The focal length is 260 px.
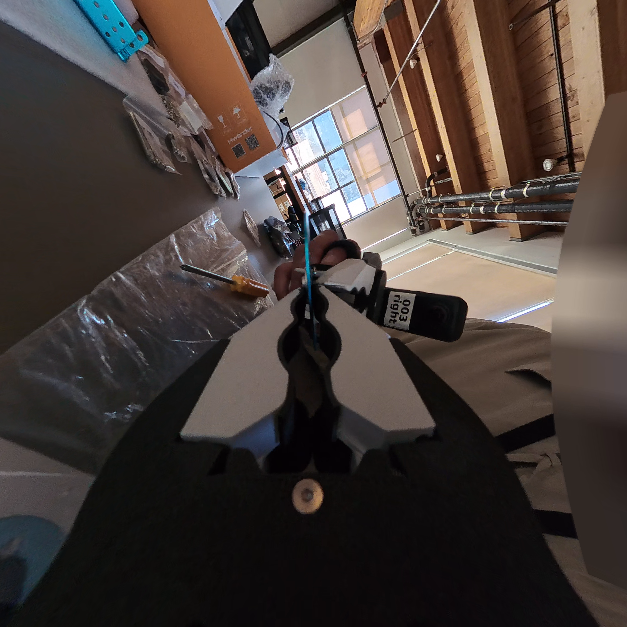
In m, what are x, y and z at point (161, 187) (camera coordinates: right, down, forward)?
(-0.123, -0.102, 0.213)

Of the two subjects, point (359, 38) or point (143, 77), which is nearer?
point (143, 77)

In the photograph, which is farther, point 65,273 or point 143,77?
point 143,77

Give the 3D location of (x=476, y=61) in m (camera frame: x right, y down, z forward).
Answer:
(1.869, -2.890, 3.014)

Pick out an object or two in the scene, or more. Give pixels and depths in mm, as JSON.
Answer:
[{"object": "yellow-handled screwdriver", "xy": [234, 280], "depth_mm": 251}]

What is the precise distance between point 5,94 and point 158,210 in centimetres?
8.4

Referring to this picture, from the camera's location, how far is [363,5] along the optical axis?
13.584 feet

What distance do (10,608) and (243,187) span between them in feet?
1.698

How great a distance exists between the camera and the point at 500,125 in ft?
10.161

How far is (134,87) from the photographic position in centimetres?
23.3

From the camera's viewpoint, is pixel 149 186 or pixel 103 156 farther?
pixel 149 186

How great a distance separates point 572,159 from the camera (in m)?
2.714

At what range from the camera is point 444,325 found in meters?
0.253

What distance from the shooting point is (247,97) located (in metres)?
0.374

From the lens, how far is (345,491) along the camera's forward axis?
5.0cm

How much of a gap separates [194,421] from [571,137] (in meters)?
4.128

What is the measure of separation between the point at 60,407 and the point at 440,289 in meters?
3.923

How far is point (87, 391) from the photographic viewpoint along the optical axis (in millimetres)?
101
